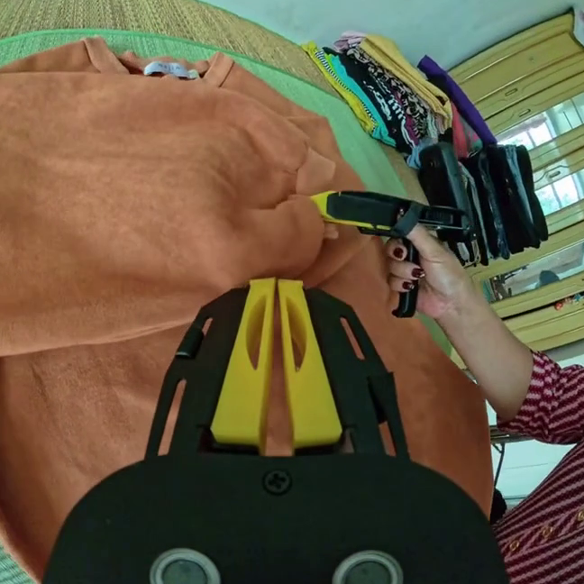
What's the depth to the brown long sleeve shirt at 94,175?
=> About 120 mm
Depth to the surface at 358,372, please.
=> About 80 mm
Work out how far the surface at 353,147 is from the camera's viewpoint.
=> About 461 mm
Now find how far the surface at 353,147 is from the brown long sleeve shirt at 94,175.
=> About 477 mm
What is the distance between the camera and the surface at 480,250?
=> About 746 mm
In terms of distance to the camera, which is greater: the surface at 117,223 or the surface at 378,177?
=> The surface at 378,177
